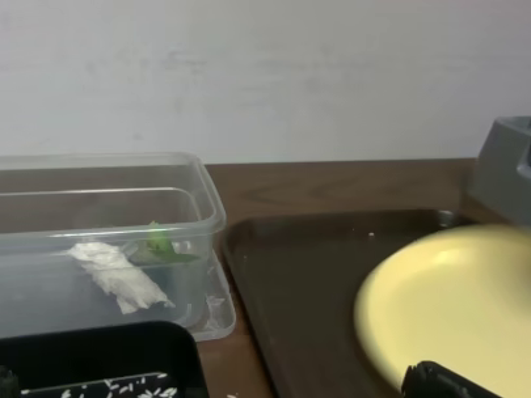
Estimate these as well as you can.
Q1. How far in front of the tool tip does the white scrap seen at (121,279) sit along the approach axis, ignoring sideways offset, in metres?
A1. 0.179 m

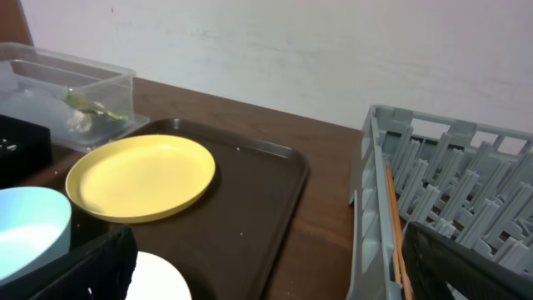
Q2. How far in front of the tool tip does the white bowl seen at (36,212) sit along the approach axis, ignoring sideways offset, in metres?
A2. 0.147 m

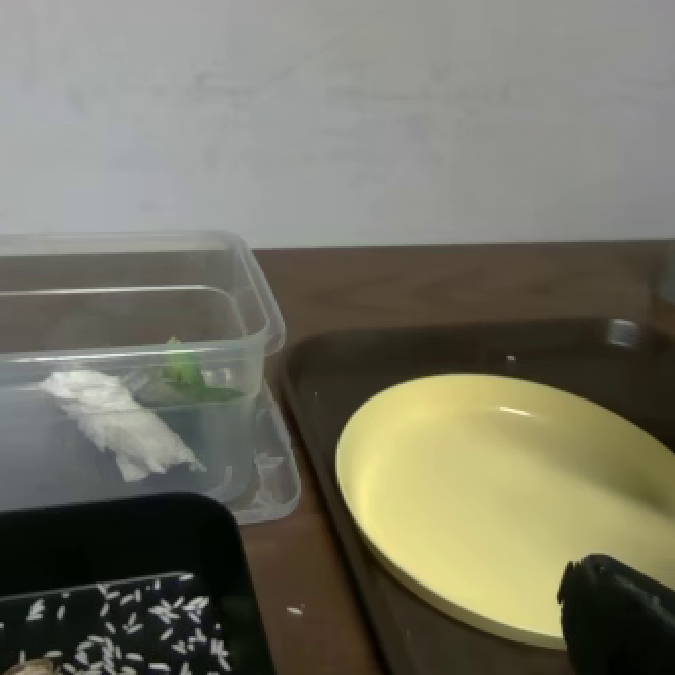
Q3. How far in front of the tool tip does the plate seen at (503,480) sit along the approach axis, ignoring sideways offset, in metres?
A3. 0.222 m

